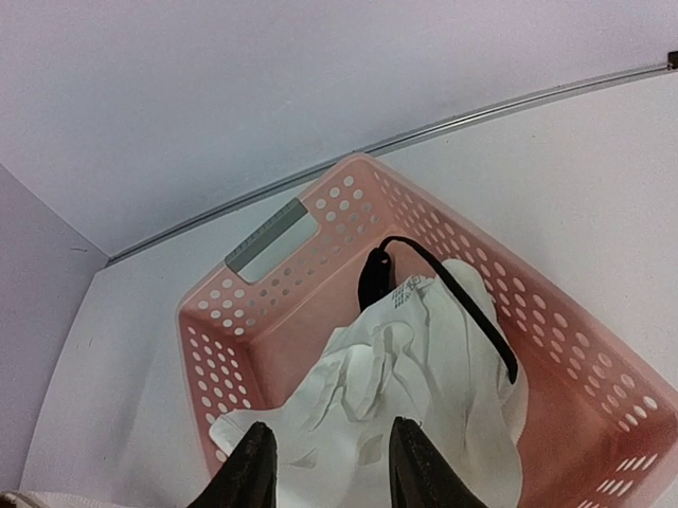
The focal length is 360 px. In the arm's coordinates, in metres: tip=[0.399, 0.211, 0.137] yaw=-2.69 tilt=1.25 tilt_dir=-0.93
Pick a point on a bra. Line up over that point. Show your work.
Bra: at (424, 382)
Going straight down, the gripper lands at: (449, 476)
Gap right in the image ≈ 0.015 m, ignoring height (the point only appears left of the landing spot because of the viewpoint)
Gap up in the image ≈ 0.029 m
Image right, in the arm's axes = (cos(yaw), sin(yaw)) = (cos(-2.69), sin(-2.69)) = (-0.900, -0.436)
Image up, in the arm's axes = (-sin(yaw), cos(yaw)) = (0.436, -0.900)
Move = gap right * image right + gap up * image up = 0.015 * (-0.900, -0.436) + 0.029 * (0.436, -0.900) = (-0.001, -0.033) m
New position = tip + move = (0.399, 0.211) + (-0.001, -0.033) = (0.398, 0.178) m
Length of the move = sqrt((-0.001)^2 + (-0.033)^2) = 0.033 m
Lined up to begin with (within 0.02 m)? 0.033 >= 0.02, so no
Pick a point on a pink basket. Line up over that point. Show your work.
Pink basket: at (266, 319)
Going straight down, the gripper lands at: (449, 476)
Gap right in the image ≈ -0.142 m
Gap up in the image ≈ 0.156 m
Image right, in the arm's axes = (cos(yaw), sin(yaw)) = (cos(-2.69), sin(-2.69)) = (-0.900, -0.436)
Image up, in the arm's axes = (-sin(yaw), cos(yaw)) = (0.436, -0.900)
Move = gap right * image right + gap up * image up = -0.142 * (-0.900, -0.436) + 0.156 * (0.436, -0.900) = (0.196, -0.078) m
New position = tip + move = (0.399, 0.211) + (0.196, -0.078) = (0.595, 0.133) m
Length of the move = sqrt(0.196^2 + (-0.078)^2) = 0.211 m
Lined up to begin with (within 0.02 m)? 0.211 >= 0.02, so no
